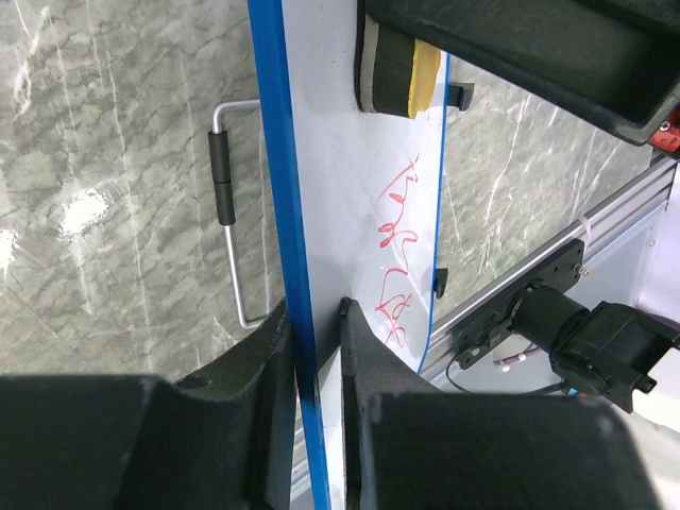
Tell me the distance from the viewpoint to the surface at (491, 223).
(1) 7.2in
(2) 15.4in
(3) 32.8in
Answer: (2) 15.4in
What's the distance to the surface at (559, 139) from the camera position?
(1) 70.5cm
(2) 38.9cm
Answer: (2) 38.9cm
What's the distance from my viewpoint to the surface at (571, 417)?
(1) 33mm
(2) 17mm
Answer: (1) 33mm
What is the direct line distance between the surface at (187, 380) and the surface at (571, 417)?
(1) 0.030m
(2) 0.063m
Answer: (2) 0.063m
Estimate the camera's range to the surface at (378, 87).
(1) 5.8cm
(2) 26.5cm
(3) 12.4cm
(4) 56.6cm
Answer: (3) 12.4cm
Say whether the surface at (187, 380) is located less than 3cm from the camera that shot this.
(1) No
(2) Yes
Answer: (1) No
